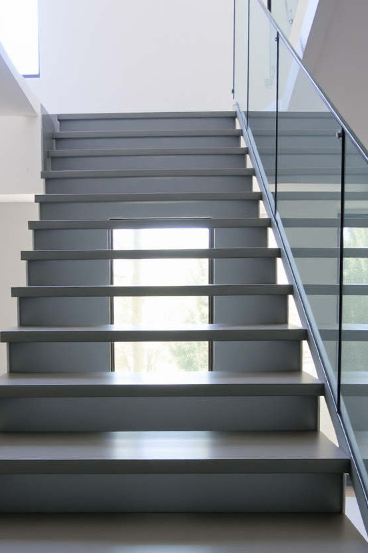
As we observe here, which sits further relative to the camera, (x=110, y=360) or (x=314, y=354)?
(x=110, y=360)

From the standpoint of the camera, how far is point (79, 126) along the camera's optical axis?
4.92 m

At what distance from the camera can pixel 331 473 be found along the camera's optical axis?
2145 mm

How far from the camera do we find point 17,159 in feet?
15.5

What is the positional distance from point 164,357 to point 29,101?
8.68ft

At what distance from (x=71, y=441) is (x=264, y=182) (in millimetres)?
1983

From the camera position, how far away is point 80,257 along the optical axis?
3.28m

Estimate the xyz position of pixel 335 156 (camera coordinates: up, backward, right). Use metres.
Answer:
(0.41, -2.47, 0.52)

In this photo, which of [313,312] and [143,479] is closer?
[143,479]

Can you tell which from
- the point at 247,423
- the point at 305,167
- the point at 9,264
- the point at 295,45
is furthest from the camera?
the point at 9,264

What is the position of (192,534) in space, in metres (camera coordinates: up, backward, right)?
(-0.74, -1.97, 0.02)

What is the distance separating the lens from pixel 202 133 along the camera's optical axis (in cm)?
454

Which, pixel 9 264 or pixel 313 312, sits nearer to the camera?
pixel 313 312

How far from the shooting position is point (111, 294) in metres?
3.00

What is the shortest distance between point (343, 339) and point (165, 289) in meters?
1.01

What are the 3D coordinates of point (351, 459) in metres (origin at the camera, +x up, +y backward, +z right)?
(-0.56, -2.12, 0.51)

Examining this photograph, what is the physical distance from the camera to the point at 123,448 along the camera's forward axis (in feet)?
7.24

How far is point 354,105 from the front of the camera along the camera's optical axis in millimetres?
4421

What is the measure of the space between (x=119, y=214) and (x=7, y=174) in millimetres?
1341

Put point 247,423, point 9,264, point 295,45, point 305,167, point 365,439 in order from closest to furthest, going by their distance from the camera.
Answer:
point 365,439
point 247,423
point 305,167
point 295,45
point 9,264

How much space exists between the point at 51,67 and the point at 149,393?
16.6ft

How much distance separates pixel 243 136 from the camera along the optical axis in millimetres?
4504

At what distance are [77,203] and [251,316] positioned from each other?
1.23 metres
